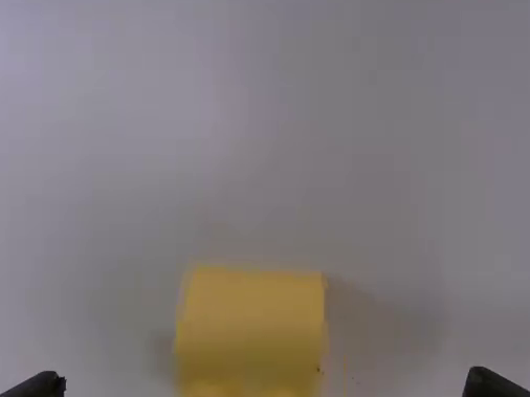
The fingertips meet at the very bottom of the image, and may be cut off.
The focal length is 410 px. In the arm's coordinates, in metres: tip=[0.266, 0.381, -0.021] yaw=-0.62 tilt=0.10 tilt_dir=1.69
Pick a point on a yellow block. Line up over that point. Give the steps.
Yellow block: pixel (250, 353)
Spot straight below the gripper: (264, 393)
Offset right in the image ≈ -0.002 m
Offset up in the image ≈ 0.017 m
Image right, in the arm's axes = (cos(yaw), sin(yaw)) = (cos(-0.62), sin(-0.62)) = (0.814, -0.581)
Image up, in the arm's axes = (-sin(yaw), cos(yaw)) = (0.581, 0.814)
Move = offset right · image right + offset up · image up = -0.002 · (0.814, -0.581) + 0.017 · (0.581, 0.814) = (0.008, 0.015) m
Target = tip + move = (0.266, 0.381) + (0.008, 0.015) = (0.274, 0.396) m
Length of the move = √(0.008² + 0.015²) = 0.017 m
Already lined up (within 0.02 m)? 0.017 < 0.02, so yes
